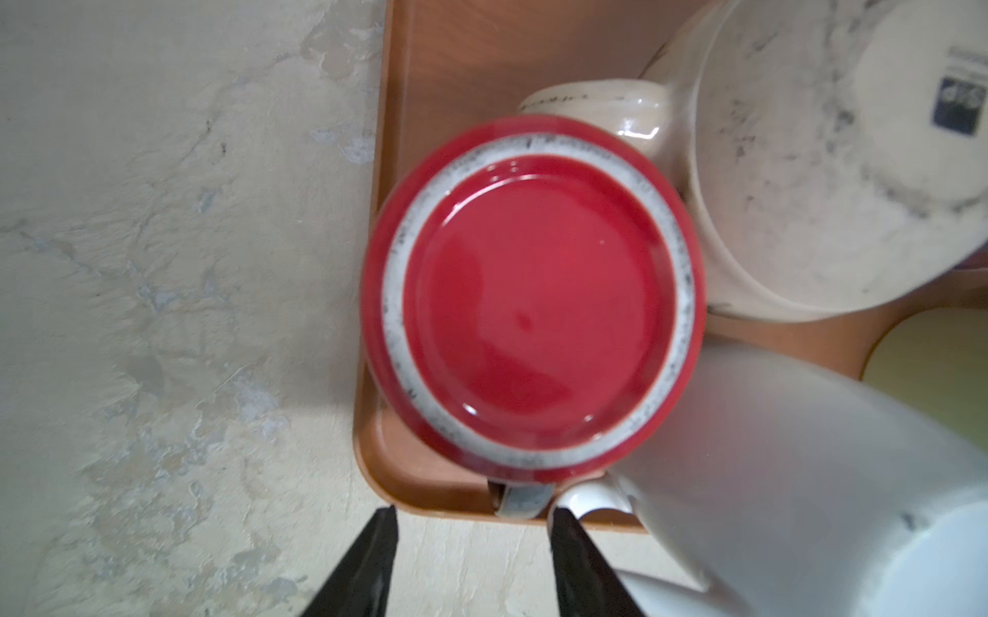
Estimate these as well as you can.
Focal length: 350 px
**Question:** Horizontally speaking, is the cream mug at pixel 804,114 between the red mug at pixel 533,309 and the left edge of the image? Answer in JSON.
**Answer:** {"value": "no"}

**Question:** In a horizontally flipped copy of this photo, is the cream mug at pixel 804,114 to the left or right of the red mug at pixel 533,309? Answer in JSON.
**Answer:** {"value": "left"}

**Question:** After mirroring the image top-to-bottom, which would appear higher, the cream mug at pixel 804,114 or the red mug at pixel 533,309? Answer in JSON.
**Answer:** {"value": "the red mug"}

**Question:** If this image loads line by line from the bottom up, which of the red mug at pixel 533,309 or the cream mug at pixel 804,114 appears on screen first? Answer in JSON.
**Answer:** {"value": "the red mug"}

